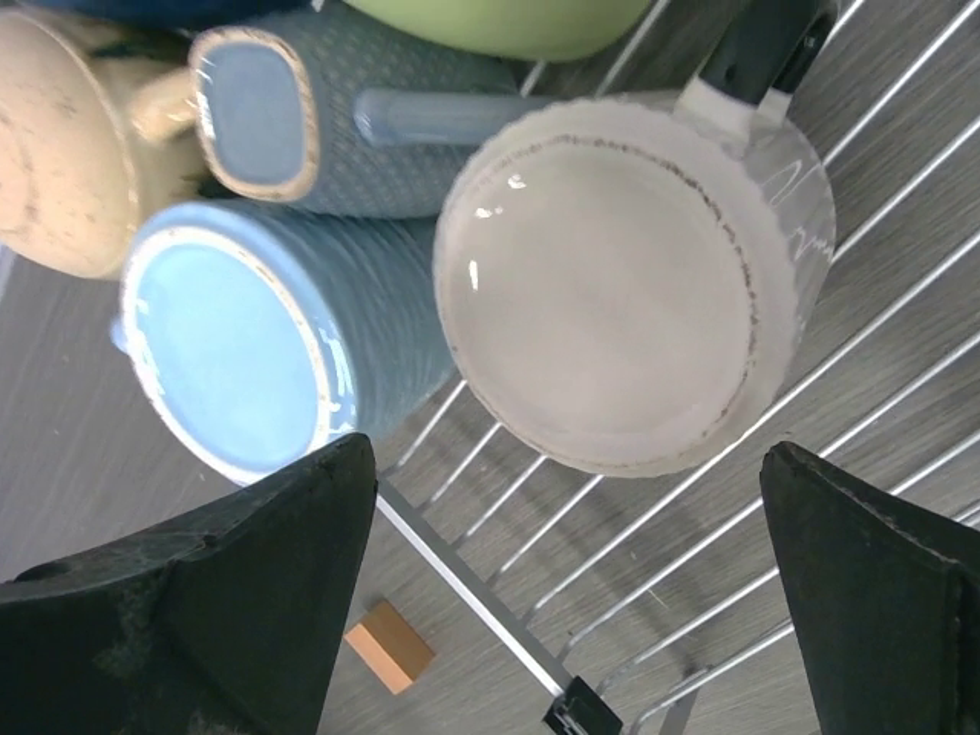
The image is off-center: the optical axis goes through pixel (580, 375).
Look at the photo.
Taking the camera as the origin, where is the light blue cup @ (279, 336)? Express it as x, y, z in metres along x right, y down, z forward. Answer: -0.092, -0.012, 0.202
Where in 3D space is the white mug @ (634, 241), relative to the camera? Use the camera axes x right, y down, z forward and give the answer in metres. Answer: 0.011, -0.028, 0.138
